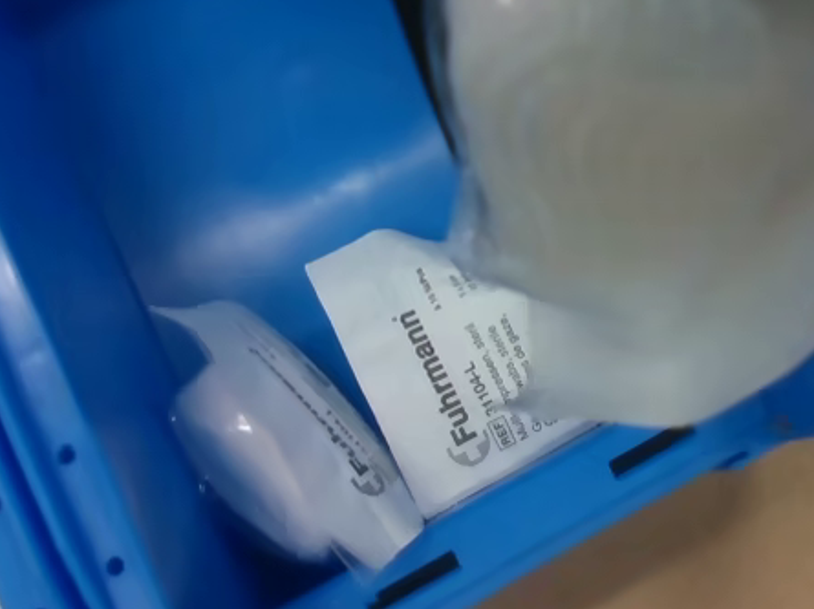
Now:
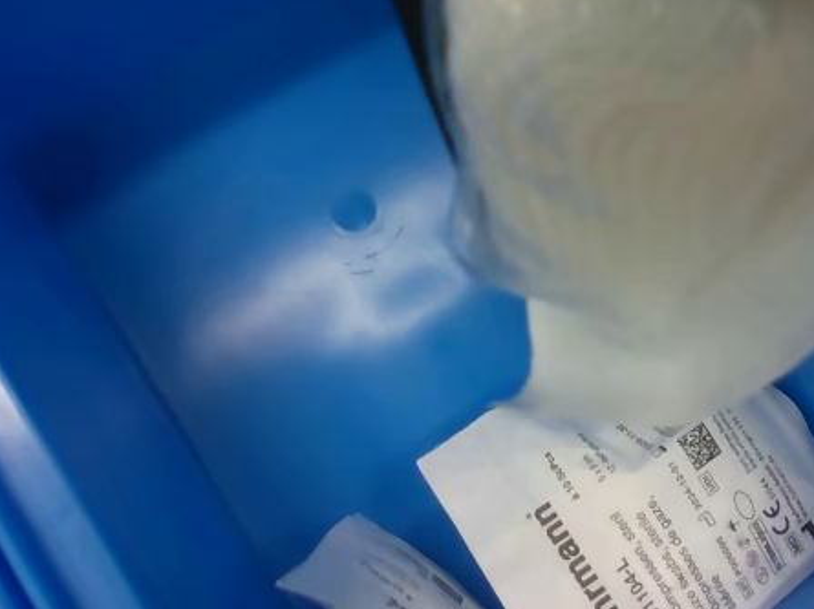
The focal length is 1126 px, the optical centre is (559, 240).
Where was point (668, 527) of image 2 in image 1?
[515, 342]
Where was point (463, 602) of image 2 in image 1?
[329, 387]
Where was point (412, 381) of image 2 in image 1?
[318, 210]
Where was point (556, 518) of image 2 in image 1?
[418, 323]
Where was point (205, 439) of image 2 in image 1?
[126, 236]
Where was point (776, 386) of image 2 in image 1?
hidden
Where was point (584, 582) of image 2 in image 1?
[434, 378]
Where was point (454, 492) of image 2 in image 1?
[333, 293]
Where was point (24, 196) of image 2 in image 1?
out of view
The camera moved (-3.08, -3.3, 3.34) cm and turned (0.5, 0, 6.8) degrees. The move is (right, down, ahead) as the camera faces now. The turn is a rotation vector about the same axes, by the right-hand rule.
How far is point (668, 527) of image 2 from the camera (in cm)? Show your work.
Same point in image 1: (515, 342)
Lens distortion: small
Corrected for the turn = (515, 342) rotated by (-0.5, 0, -6.8) degrees = (528, 356)
Shift in y = 356 - 527 = -171 px
Pixels from centre = 356 - 240 = 116 px
Depth = (focal length · move down - pixels from centre · move ahead) / shift = (1126 · (-3.3) - 116 · 3.34) / (-171) = (-3715.8 - 387.44) / (-171) = -4103.24 / (-171) = 24.0 cm
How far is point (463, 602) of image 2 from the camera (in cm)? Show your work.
Same point in image 1: (329, 387)
Lens distortion: small
Corrected for the turn = (329, 387) rotated by (-0.5, 0, -6.8) degrees = (348, 423)
Shift in y = 423 - 602 = -179 px
Pixels from centre = 423 - 240 = 183 px
Depth = (focal length · move down - pixels from centre · move ahead) / shift = (1126 · (-3.3) - 183 · 3.34) / (-179) = (-3715.8 - 611.22) / (-179) = -4327.02 / (-179) = 24.2 cm
